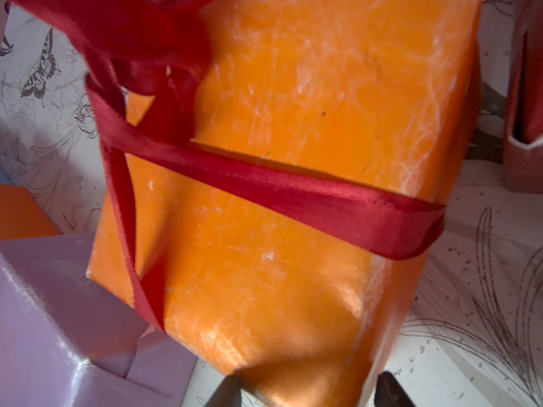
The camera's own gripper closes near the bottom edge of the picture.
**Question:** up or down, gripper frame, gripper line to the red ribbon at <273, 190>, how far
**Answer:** Up by 0.058 m.

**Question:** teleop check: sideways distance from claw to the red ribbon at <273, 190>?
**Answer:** Left by 0.011 m.

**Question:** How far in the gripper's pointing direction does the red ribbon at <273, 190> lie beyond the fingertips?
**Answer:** 0.021 m.

